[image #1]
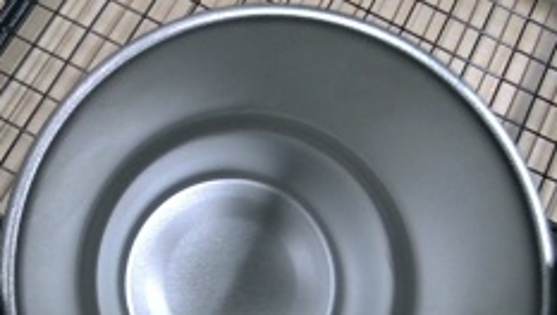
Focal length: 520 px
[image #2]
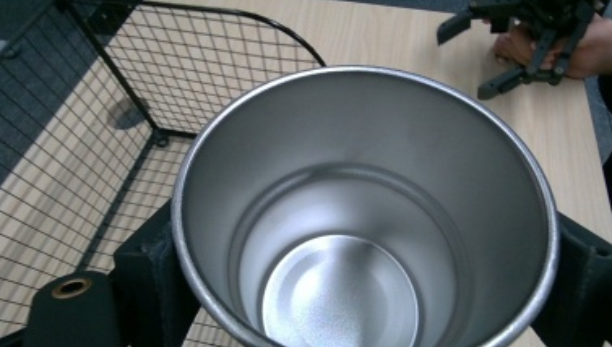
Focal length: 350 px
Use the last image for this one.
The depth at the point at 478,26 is 46.4 cm.
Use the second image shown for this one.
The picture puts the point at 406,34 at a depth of 46.3 cm.
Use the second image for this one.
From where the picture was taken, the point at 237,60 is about 45.8 cm away.
